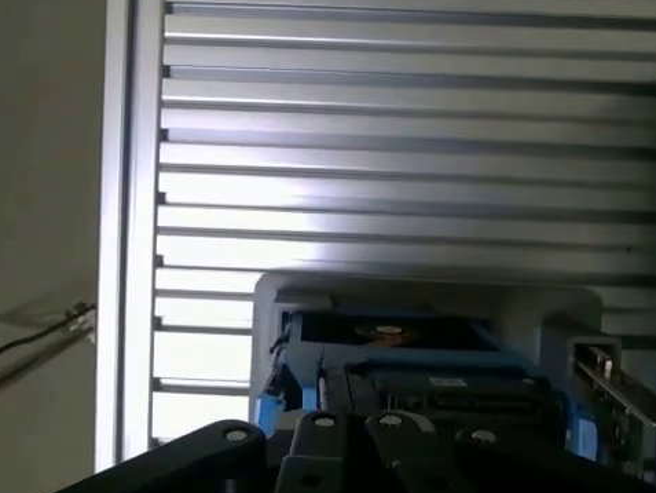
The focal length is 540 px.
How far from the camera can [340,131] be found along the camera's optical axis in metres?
0.336

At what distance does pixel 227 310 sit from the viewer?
0.344 metres

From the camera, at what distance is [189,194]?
33.9cm

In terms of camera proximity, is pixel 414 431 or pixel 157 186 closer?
pixel 414 431

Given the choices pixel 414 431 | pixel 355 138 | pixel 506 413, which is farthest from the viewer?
pixel 355 138

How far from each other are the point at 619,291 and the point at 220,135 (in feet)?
0.887

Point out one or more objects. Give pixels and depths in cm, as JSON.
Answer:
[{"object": "disk", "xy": [383, 332], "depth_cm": 27.8}]

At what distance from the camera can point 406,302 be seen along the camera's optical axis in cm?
34.1

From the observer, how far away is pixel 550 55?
13.14 inches

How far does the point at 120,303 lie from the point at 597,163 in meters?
0.314

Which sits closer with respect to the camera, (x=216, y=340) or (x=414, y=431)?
(x=414, y=431)

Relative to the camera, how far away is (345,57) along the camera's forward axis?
332 mm

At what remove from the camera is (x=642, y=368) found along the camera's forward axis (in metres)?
0.352

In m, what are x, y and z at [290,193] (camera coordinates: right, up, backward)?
(-0.024, 0.034, -0.339)

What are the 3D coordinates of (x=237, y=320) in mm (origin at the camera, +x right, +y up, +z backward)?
(-58, -47, -345)

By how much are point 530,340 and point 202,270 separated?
21.0 centimetres

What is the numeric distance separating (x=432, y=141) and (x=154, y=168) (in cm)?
17.6

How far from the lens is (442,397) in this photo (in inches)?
7.72
